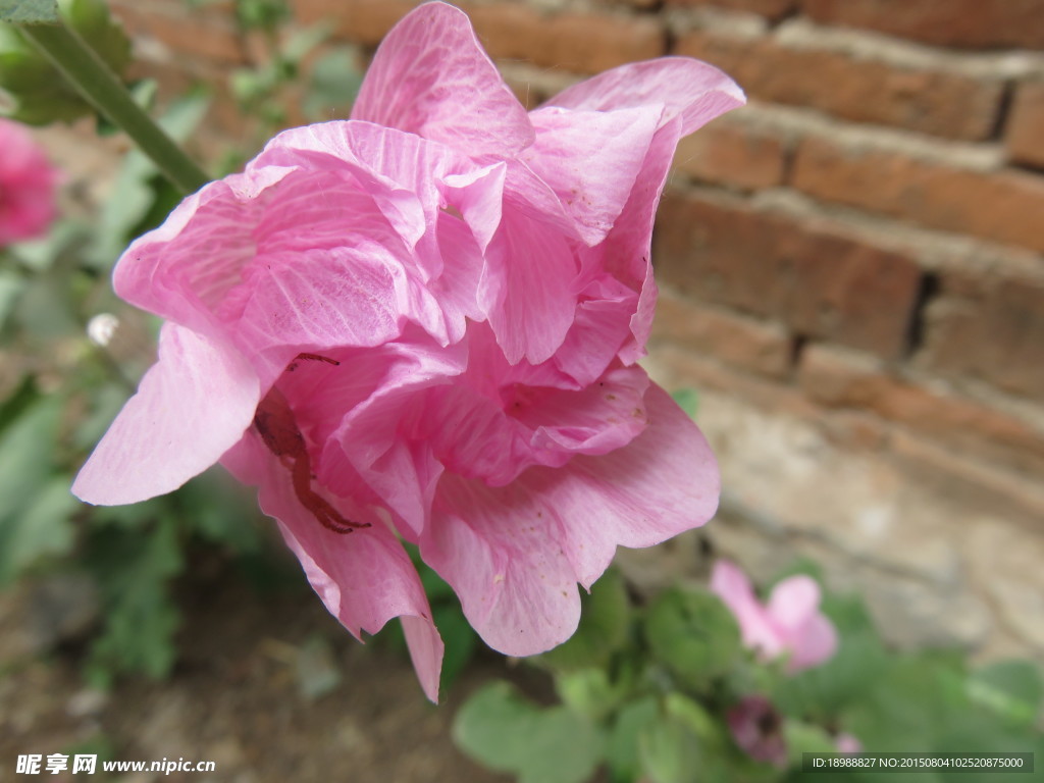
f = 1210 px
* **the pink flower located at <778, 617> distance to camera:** 50.9 centimeters
